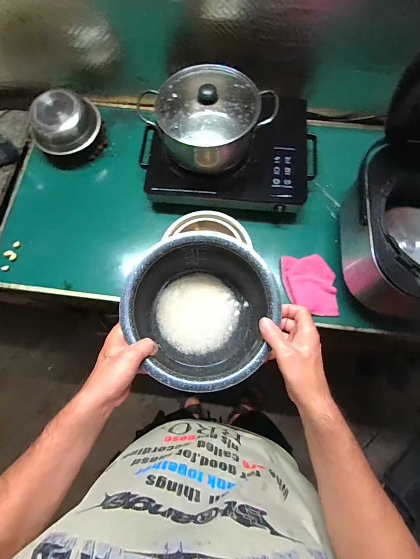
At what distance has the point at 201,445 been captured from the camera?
1.254 ft

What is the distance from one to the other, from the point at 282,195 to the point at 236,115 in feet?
0.686

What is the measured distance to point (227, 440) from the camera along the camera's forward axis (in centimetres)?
41.2

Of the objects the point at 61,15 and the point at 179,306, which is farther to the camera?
the point at 61,15

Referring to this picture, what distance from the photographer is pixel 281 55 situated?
0.741m

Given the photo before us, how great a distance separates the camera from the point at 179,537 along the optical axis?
234 mm

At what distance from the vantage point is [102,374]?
1.198ft

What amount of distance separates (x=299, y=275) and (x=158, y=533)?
549mm

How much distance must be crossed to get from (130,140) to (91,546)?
3.091 ft

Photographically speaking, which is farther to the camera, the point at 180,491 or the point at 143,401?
the point at 143,401

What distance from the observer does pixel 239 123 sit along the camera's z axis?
0.605 m

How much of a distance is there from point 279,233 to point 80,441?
0.626 meters

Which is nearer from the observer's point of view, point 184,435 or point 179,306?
point 184,435

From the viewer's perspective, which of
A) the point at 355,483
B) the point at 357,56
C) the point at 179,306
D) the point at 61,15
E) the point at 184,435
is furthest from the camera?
the point at 61,15

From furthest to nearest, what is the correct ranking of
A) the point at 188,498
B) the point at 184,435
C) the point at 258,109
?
the point at 258,109
the point at 184,435
the point at 188,498

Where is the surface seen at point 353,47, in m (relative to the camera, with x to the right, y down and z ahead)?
(0.334, -0.543, 0.680)

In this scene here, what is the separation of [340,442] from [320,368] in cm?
8.5

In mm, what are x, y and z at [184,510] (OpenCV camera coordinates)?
(-24, 218, 273)

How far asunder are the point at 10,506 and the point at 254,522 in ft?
0.894

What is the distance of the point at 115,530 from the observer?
23.7cm

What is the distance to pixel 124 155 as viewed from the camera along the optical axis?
91.0cm

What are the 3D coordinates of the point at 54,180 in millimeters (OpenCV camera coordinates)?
(-449, -284, 826)

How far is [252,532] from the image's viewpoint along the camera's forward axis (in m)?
0.242
